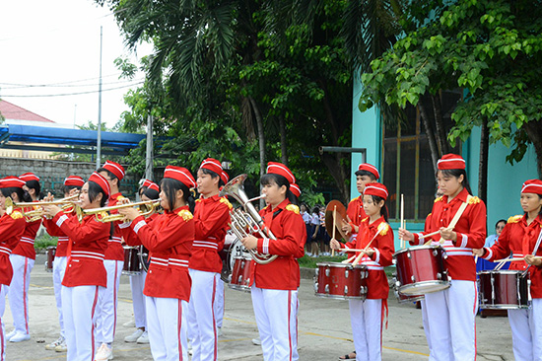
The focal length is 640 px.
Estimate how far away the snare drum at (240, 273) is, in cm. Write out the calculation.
Endpoints: (244, 256), (239, 290)
True span ≈ 35.6 cm
Span in the image = sqrt((244 - 239)^2 + (290 - 256)^2) = 34 px
Depth = focal length * true span / span in the image = 640 * 35.6 / 34 = 670.1 cm
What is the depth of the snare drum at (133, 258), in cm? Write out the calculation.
Endpoints: (133, 246), (132, 274)
True span ≈ 35.2 cm
Span in the image = sqrt((133 - 132)^2 + (274 - 246)^2) = 28 px
Depth = focal length * true span / span in the image = 640 * 35.2 / 28 = 804.6 cm
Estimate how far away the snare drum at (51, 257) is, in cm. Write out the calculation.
Endpoints: (51, 246), (49, 272)
True span ≈ 35.0 cm
Span in the image = sqrt((51 - 49)^2 + (272 - 246)^2) = 26 px
Depth = focal length * true span / span in the image = 640 * 35.0 / 26 = 861.5 cm
